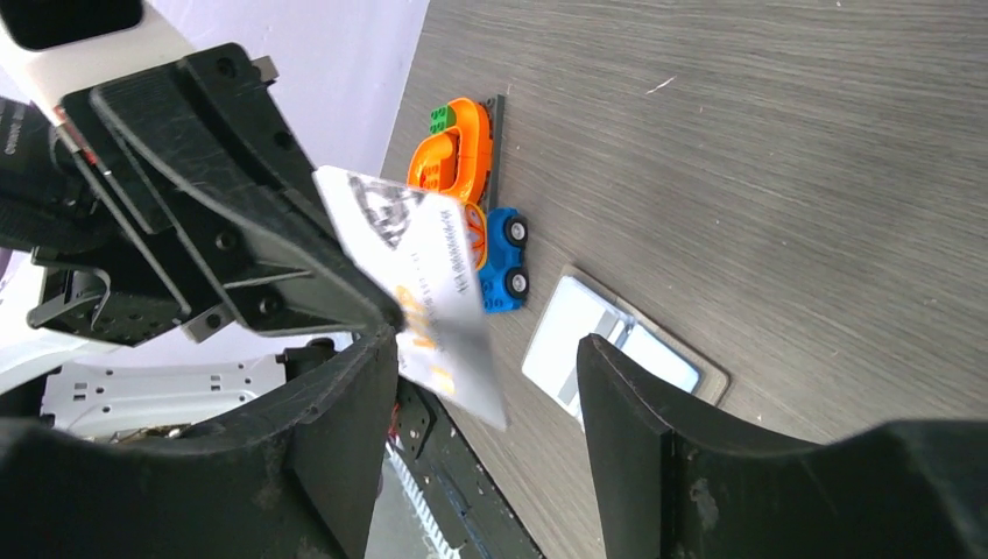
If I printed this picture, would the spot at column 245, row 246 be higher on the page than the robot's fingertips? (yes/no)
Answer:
Yes.
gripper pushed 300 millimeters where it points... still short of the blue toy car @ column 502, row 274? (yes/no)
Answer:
No.
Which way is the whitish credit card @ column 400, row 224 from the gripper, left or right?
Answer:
Left.
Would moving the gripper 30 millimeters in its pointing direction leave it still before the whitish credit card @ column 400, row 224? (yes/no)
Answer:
No.
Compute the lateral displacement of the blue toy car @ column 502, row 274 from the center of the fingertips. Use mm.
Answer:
Right by 8 millimeters.
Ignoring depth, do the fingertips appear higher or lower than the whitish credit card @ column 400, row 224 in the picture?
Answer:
Lower.
